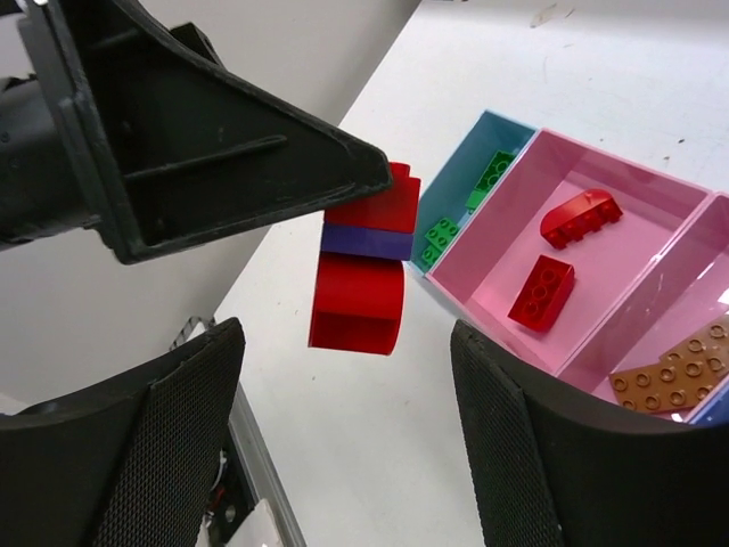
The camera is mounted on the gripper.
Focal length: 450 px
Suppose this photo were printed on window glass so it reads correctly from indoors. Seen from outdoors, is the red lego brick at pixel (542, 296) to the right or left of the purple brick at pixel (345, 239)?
left
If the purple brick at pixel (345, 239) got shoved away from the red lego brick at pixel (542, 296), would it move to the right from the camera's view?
no
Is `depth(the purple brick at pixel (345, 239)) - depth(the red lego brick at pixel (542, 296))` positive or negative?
negative
